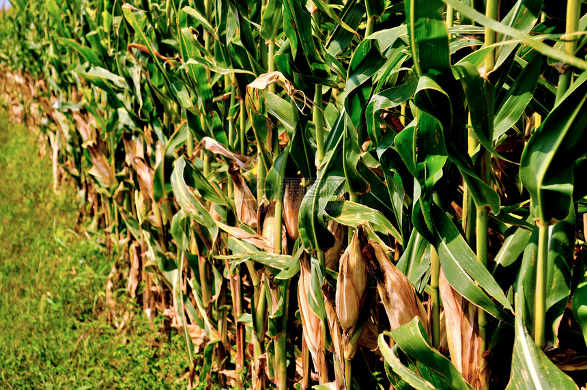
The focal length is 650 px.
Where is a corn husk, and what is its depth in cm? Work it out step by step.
Pixel: (311, 322)
Edge pixels: (300, 257), (323, 382)
Size in pixels = √((323 − 300)² + (382 − 257)²) = 127 px
Physical size ≈ 30.0 cm
Distance from the camera = focal length × physical size / size in pixels = 650 × 30.0 / 127 = 153.5 cm
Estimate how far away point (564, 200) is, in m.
1.01
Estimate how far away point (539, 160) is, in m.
1.03
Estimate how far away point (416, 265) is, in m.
1.31
